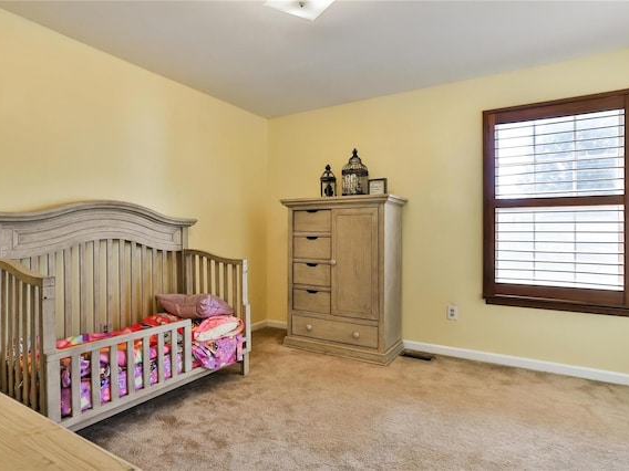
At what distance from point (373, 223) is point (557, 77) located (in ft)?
5.36

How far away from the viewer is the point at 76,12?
205 centimetres

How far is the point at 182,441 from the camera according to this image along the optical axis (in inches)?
70.5

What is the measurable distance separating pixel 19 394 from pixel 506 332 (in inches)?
119

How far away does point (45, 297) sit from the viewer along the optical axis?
1.59m

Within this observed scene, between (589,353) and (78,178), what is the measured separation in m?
3.56

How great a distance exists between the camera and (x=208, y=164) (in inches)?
132

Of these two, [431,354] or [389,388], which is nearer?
[389,388]

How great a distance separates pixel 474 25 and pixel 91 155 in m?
2.48

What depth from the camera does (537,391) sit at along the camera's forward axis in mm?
2403

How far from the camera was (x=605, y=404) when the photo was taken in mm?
2241

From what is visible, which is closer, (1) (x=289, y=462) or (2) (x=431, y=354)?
(1) (x=289, y=462)

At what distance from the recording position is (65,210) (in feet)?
7.07

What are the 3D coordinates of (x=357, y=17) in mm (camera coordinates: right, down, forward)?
(234, -1207, 2118)

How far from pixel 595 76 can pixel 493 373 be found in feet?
7.00

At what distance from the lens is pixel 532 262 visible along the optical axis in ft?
9.17

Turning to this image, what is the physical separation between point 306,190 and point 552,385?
250cm

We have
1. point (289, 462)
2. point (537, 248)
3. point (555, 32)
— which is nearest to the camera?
point (289, 462)

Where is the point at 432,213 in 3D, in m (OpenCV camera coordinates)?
(0.97, -0.18, 3.18)

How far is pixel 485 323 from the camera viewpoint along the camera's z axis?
2.98m

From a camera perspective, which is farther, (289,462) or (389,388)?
(389,388)

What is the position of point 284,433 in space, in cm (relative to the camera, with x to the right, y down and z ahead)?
(-15, 97, 187)

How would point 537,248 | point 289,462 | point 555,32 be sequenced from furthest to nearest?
1. point 537,248
2. point 555,32
3. point 289,462
